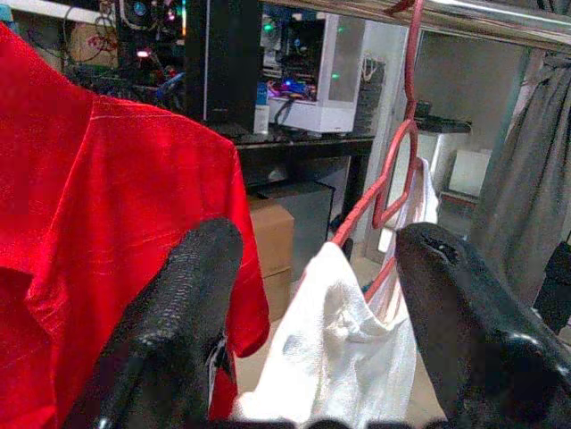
Distance from camera to the point at [132, 323]: does it exceed 8cm?
No

How far into the scene is the point at [81, 29], counting from the camera? Roughly is fine. Reply in plain English.
About 110cm from the camera.

How far is the point at [484, 321] from me, looking through this camera? Roughly is fine. Reply in plain English.
Close to 6cm.

